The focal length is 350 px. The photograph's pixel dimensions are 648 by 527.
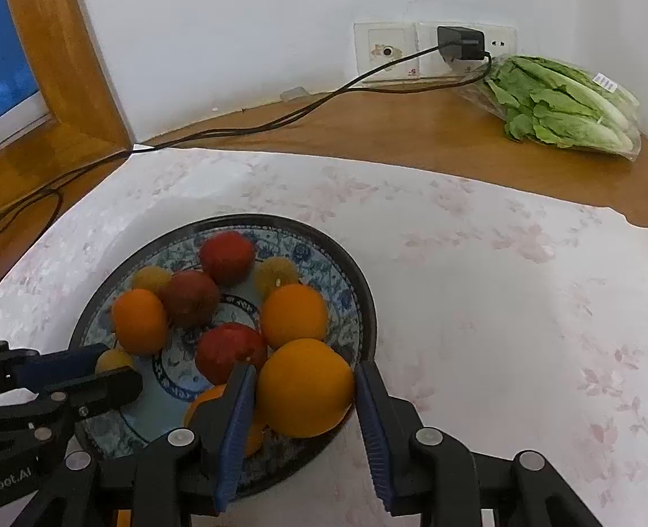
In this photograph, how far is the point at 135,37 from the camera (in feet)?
1.078

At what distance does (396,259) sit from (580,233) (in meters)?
0.145

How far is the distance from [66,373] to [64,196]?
0.345m

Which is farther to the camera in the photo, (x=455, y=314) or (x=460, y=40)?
(x=460, y=40)

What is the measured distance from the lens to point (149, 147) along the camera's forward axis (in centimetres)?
39.5

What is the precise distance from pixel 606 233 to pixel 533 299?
0.109 m

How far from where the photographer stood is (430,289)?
193 millimetres

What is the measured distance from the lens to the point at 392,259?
211mm

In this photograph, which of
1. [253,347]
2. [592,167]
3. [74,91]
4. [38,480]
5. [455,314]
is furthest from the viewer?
[74,91]

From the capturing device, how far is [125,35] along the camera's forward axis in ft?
1.053

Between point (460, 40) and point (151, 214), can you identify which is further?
point (460, 40)

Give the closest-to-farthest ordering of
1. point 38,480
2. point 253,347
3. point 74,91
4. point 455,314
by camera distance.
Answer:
point 38,480, point 253,347, point 455,314, point 74,91

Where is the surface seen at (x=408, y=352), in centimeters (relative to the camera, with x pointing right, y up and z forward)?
(4.2, -4.4, 16.7)

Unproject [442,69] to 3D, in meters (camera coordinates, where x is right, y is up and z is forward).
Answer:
(0.176, 0.287, 0.439)

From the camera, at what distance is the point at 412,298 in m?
0.189

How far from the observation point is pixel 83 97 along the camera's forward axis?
34.7cm

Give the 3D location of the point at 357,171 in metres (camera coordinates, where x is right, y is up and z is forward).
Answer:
(0.029, 0.078, 0.290)

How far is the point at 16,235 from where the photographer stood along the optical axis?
1.068ft

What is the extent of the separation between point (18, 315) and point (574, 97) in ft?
1.928

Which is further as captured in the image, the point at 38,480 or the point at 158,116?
the point at 158,116

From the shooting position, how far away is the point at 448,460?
0.216ft

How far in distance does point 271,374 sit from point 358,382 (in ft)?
0.094
